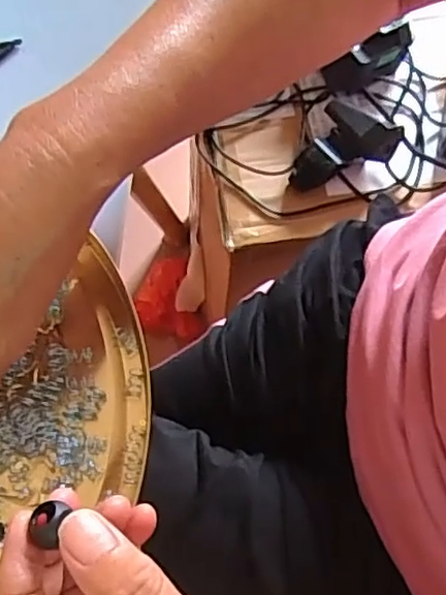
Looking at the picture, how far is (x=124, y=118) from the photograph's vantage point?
9.88 inches

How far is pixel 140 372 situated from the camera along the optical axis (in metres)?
0.304

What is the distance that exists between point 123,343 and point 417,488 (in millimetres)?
165

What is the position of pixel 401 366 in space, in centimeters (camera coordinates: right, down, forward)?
(9.2, 3.7, 34.3)

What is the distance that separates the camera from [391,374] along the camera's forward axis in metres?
0.348

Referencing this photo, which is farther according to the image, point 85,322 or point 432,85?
point 432,85

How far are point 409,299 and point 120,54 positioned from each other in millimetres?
200

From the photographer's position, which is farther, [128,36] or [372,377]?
[372,377]

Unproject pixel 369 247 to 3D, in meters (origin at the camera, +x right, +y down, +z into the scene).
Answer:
(0.092, -0.031, 0.429)

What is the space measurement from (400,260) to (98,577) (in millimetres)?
273

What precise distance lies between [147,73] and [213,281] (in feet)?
1.763

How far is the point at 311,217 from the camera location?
2.020ft

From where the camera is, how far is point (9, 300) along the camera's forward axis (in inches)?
9.33

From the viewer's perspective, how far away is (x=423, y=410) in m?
0.320

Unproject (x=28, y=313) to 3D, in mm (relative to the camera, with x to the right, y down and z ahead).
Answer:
(-76, 6, 244)

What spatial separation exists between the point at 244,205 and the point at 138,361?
1.130ft

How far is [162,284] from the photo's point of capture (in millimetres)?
1000

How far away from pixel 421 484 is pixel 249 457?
0.124 metres

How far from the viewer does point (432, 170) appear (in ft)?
2.077

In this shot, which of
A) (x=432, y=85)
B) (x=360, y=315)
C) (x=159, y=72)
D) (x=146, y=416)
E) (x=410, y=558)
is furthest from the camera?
(x=432, y=85)

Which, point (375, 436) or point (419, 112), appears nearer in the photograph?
point (375, 436)

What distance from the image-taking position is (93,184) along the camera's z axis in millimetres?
244

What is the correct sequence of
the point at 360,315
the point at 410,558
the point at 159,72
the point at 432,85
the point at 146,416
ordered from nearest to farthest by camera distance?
the point at 159,72 < the point at 146,416 < the point at 410,558 < the point at 360,315 < the point at 432,85
